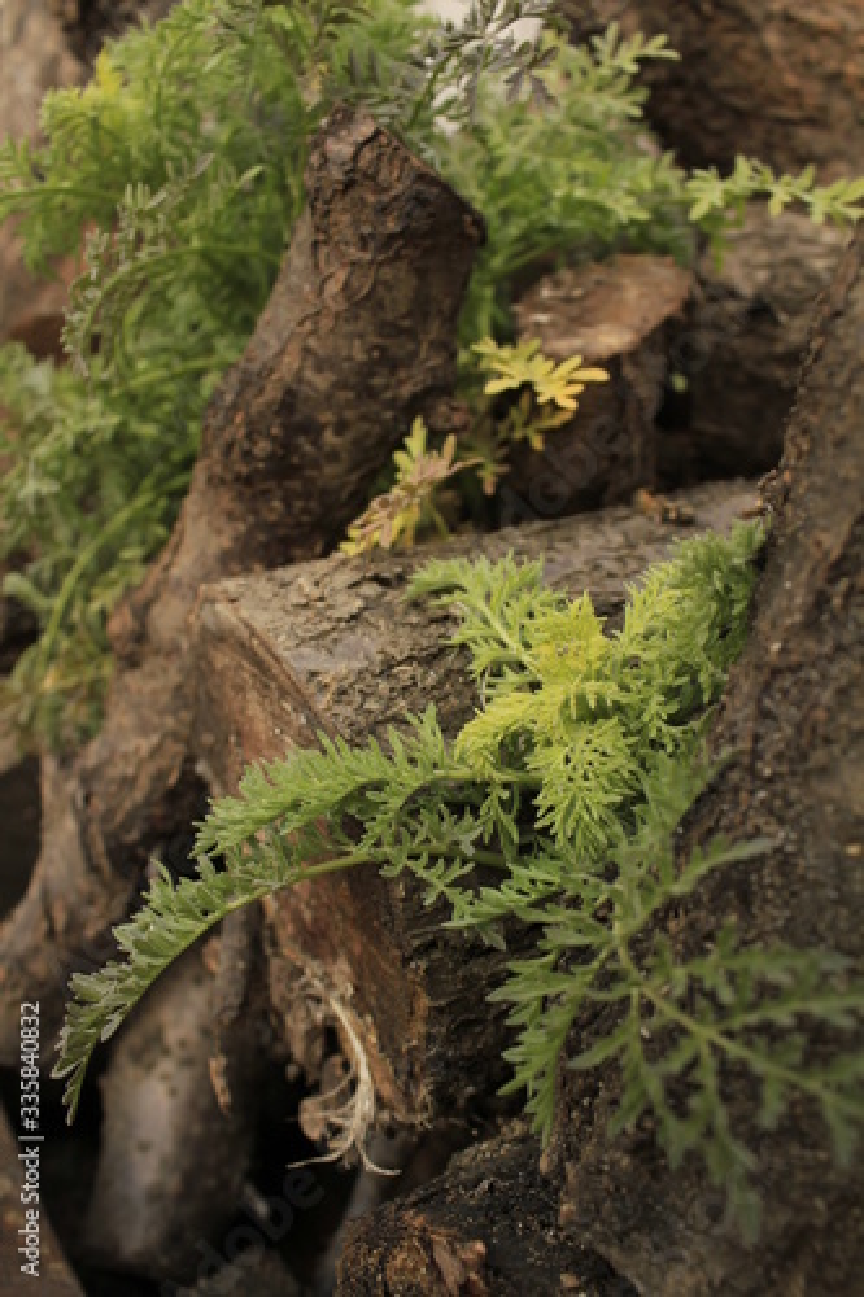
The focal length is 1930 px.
Looking at this photo, what's the depth of the fallen log located at (356,696) in cm? No need to be exact. Answer: 57
I'm about to grab the fallen log located at (356,696). How wide is it in cm? No need to be exact. Answer: 18
